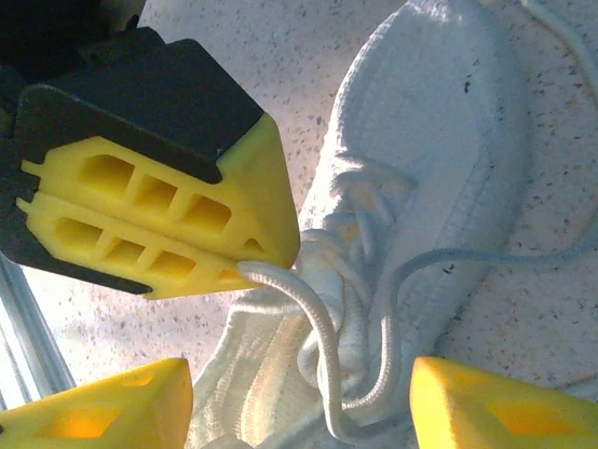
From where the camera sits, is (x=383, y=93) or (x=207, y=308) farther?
(x=207, y=308)

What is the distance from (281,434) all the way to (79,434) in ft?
0.317

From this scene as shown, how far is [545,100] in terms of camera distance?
0.626 ft

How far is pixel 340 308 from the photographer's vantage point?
15.6cm

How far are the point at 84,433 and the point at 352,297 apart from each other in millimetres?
103

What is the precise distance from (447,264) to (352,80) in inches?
3.73

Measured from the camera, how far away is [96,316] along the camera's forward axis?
307mm

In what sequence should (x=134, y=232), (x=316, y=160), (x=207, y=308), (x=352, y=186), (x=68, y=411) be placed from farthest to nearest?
(x=207, y=308) > (x=316, y=160) > (x=352, y=186) > (x=134, y=232) > (x=68, y=411)

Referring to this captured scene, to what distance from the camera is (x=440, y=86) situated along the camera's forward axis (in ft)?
0.599

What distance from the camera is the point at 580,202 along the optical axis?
0.586 ft

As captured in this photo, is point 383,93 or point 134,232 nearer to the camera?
point 134,232

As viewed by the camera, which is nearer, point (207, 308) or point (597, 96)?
point (597, 96)

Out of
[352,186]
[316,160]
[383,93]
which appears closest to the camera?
[352,186]

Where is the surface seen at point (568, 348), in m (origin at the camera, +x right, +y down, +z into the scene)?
(0.110, 0.051, 0.173)

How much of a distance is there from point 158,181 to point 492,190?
136 millimetres

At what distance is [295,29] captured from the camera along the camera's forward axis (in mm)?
263

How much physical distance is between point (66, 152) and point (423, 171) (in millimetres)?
137

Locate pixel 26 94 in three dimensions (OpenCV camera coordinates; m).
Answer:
(-0.051, -0.024, 0.077)

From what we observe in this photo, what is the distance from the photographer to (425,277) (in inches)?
6.81

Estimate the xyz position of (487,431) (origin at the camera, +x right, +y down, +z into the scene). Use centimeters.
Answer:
(2.8, 3.1, 6.2)

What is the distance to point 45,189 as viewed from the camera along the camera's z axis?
9.2cm

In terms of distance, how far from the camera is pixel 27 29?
94mm

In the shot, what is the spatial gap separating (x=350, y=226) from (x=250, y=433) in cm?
8.7
